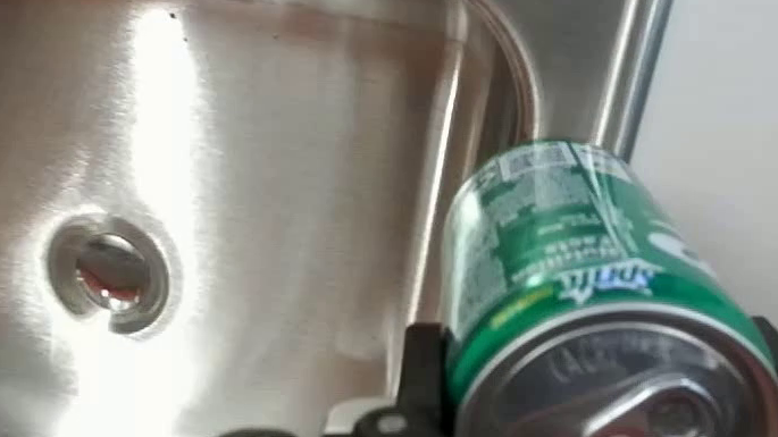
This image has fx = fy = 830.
Estimate the drain near (105,261)'s real width, not how big it looks in the image. Answer: Somewhere near 64 millimeters.
Report the depth value at the drain near (105,261). Answer: Estimated at 423 millimeters.
how far away is the drain near (105,261) from the green Sprite can near (615,389) Answer: Roughly 350 millimeters in a straight line.
